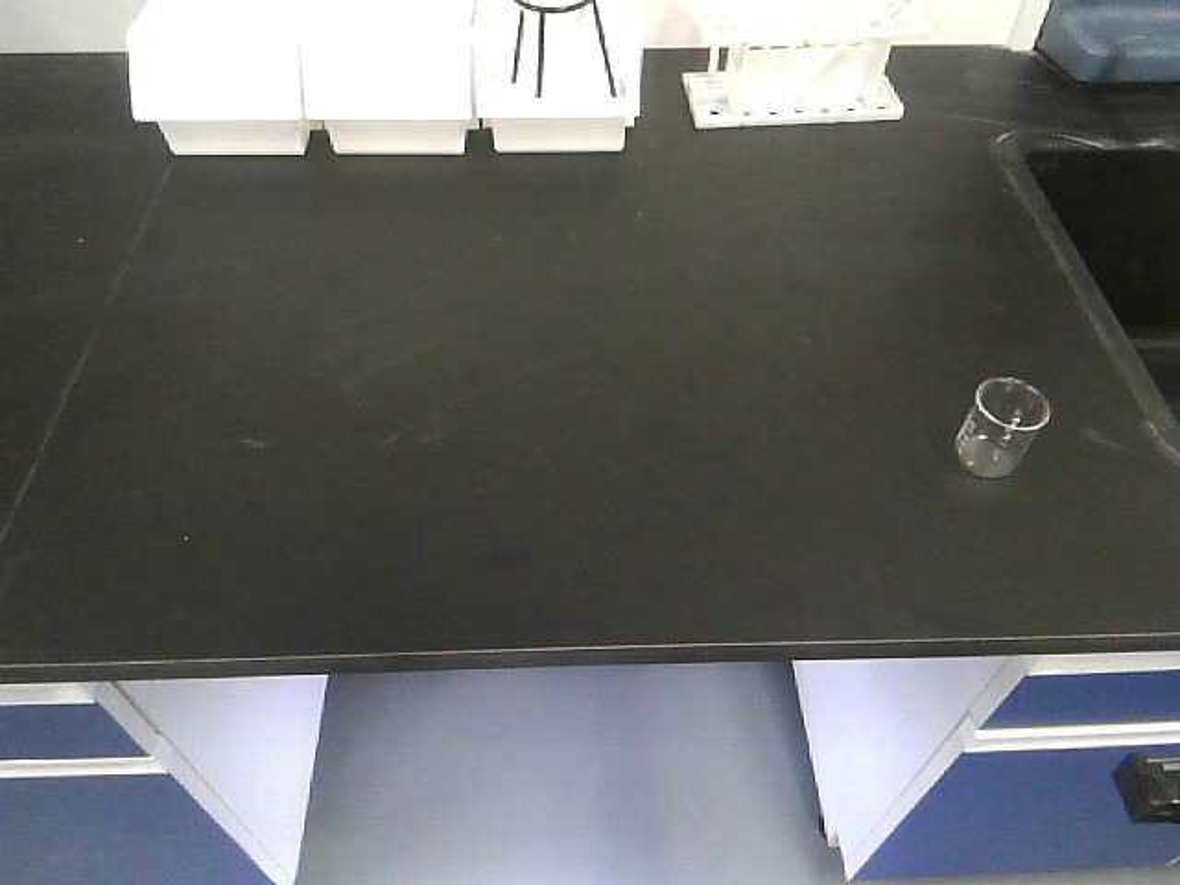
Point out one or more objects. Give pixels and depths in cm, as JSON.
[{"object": "clear glass beaker", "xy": [992, 439], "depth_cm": 66.0}, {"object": "blue plastic drying rack", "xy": [1103, 41], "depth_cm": 96.3}, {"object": "white test tube rack", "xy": [771, 61], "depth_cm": 93.1}]
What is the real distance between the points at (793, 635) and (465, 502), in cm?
23.9
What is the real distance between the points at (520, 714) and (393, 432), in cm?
77.6
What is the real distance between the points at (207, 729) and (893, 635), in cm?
61.0
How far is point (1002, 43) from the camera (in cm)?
104.7
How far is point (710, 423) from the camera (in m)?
0.683
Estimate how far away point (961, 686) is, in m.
0.775
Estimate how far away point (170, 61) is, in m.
0.890
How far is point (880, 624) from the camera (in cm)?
57.8
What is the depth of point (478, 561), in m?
0.606
